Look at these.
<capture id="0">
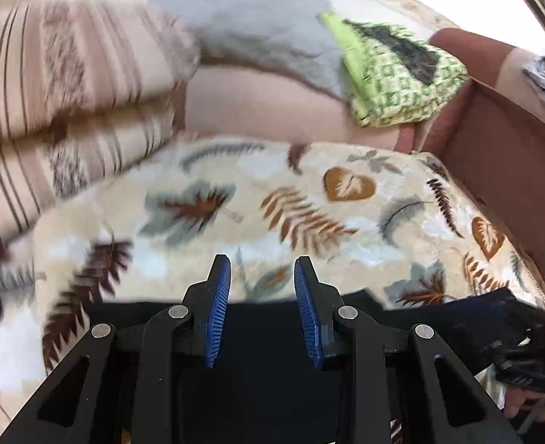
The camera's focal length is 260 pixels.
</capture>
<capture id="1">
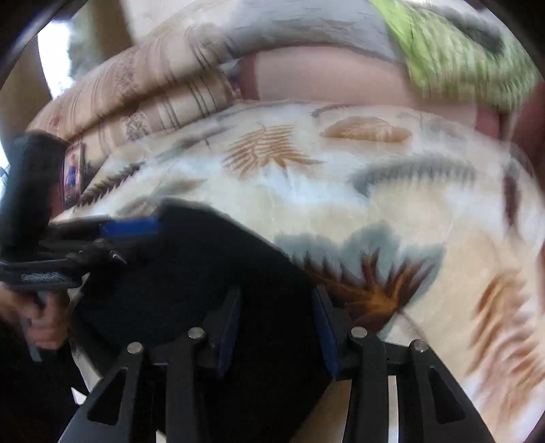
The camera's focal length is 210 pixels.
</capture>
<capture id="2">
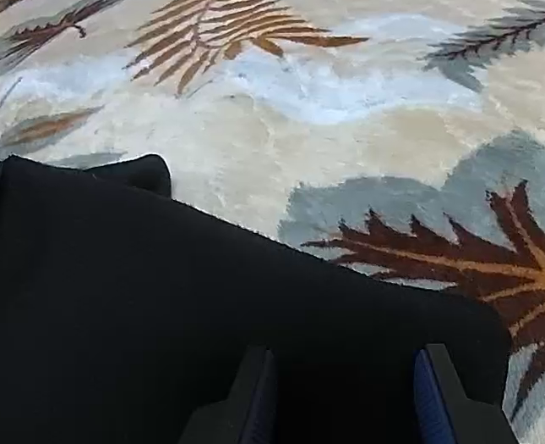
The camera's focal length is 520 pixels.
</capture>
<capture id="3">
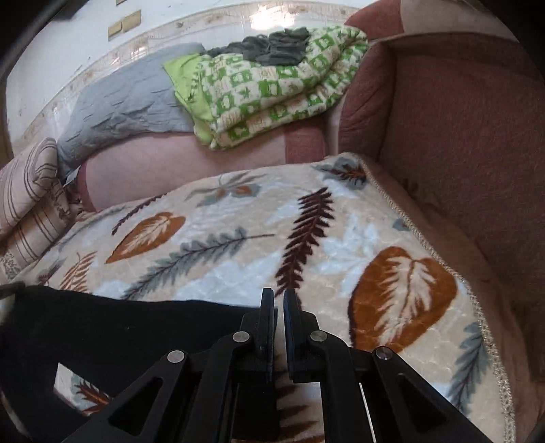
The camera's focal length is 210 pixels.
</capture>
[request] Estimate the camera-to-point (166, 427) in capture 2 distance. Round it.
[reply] I'd estimate 0.12 m.
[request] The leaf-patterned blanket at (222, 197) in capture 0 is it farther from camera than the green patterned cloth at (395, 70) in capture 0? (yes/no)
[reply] no
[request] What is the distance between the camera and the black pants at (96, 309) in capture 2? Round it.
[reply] That's 0.13 m.
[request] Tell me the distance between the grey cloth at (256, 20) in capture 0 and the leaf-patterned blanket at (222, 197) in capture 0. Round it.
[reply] approx 0.46 m
